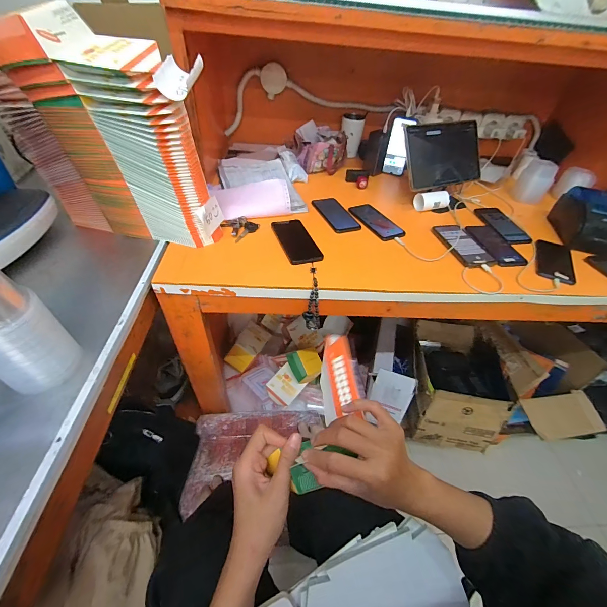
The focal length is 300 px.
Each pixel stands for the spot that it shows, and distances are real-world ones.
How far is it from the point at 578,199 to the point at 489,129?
0.509 m

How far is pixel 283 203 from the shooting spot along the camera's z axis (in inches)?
29.87

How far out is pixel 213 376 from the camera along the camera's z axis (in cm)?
81.6

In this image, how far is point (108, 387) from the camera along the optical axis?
465 millimetres

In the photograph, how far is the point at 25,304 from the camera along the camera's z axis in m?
0.369

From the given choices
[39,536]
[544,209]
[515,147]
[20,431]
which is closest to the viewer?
[39,536]

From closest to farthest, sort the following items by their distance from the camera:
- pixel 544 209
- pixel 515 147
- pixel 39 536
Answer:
pixel 39 536 < pixel 544 209 < pixel 515 147

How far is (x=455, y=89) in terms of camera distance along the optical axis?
3.395 feet

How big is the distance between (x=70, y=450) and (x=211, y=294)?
0.318m

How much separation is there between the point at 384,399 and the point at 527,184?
2.661 feet

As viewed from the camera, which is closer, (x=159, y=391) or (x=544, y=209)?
(x=544, y=209)

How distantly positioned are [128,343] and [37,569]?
0.977 feet

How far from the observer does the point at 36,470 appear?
34.9 cm

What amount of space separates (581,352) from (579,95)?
0.866 metres

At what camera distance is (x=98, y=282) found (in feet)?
1.962

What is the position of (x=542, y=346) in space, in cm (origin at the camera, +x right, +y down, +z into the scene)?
(95.1, 16.9, 118.4)

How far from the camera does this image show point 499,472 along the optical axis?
1.258 metres

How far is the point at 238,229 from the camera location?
714mm

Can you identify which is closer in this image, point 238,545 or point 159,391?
point 238,545

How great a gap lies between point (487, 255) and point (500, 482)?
109.9 cm

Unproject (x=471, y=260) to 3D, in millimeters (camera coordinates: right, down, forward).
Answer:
(389, -100, 691)

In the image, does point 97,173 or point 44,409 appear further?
point 97,173

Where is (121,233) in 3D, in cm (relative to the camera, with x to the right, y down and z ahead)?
(-41.1, -15.9, 67.4)
